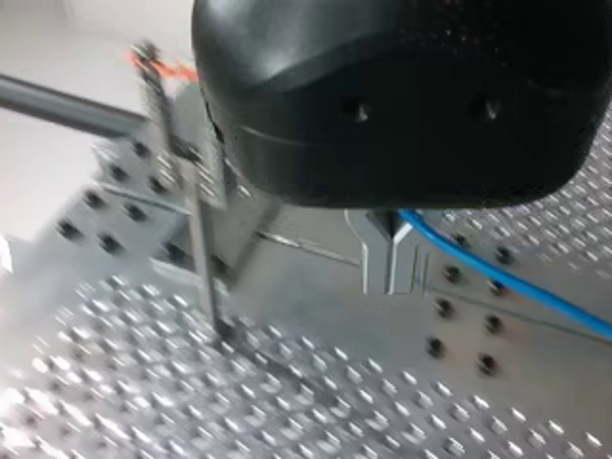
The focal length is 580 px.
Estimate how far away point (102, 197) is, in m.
0.40
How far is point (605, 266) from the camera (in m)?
0.40
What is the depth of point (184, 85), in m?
0.50
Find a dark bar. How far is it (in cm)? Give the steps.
Pixel: (2, 90)
Edge pixels: (30, 116), (38, 86)
Apparent span = sqrt((38 - 30)^2 + (116 - 86)^2) = 31 px
Real span ≈ 2.7 cm
Distance = focal length * real span / apparent span = 580 * 2.7 / 31 = 50.5 cm
